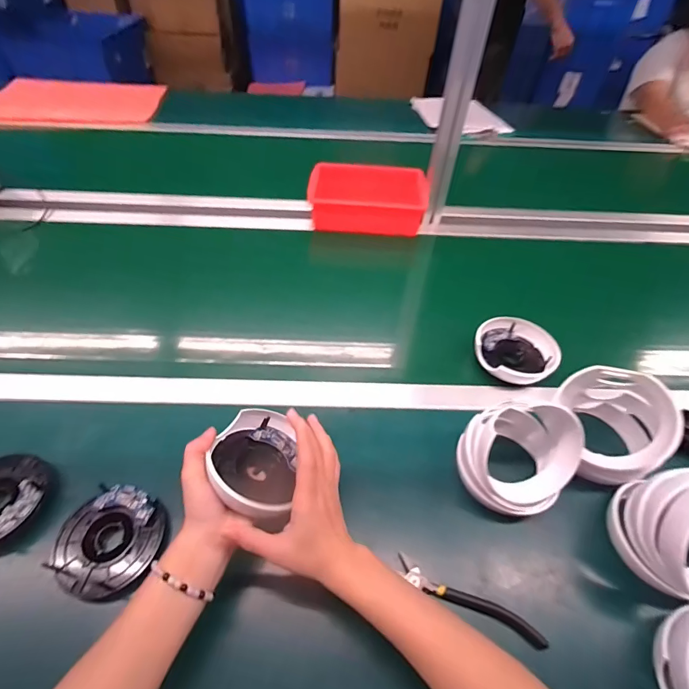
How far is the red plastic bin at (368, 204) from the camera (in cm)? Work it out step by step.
Edge pixels: (306, 195), (428, 204)
True span ~ 26.7 cm
Span in pixels = sqrt((428 - 306)**2 + (204 - 195)**2) = 122 px
Focal length ~ 380 px
Distance from the camera = focal length * true span / span in pixels = 380 * 26.7 / 122 = 83.2 cm
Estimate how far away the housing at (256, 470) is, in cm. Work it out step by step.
Edge pixels: (264, 409), (265, 531)
True span ~ 13.7 cm
Span in pixels = sqrt((265 - 264)**2 + (531 - 409)**2) = 122 px
Distance from the camera = focal length * true span / span in pixels = 380 * 13.7 / 122 = 42.7 cm
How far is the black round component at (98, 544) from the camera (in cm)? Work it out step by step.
Edge pixels: (146, 492), (71, 595)
True span ~ 13.1 cm
Span in pixels = sqrt((146 - 71)**2 + (595 - 492)**2) = 127 px
Distance from the camera = focal length * true span / span in pixels = 380 * 13.1 / 127 = 39.2 cm
